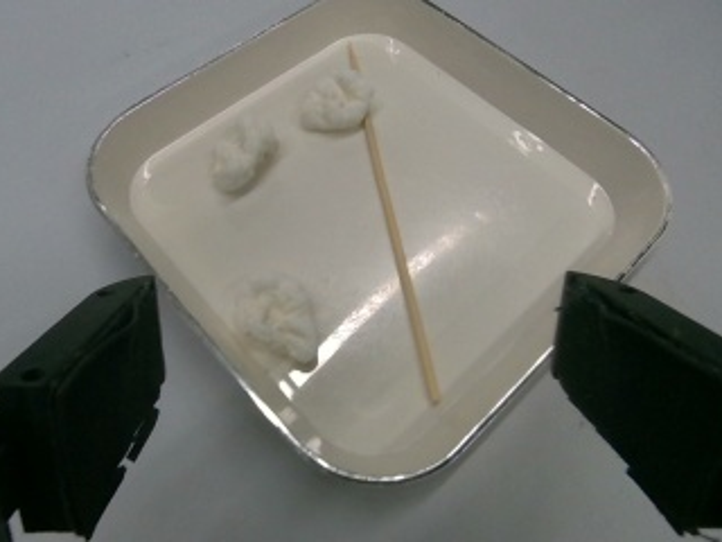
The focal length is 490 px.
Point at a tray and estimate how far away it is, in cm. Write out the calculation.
Position in the image: (531, 190)
Endpoints: (212, 63), (541, 362)
Size in pixels = sqrt((541 - 212)^2 + (362 - 63)^2) = 445 px
Real size: about 14.9 cm
Depth = focal length * real size / size in pixels = 490 * 14.9 / 445 = 16.4 cm
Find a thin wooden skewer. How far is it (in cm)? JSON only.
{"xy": [420, 342], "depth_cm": 14.8}
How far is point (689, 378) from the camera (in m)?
0.066
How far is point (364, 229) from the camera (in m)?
0.166
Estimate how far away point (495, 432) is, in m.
0.138
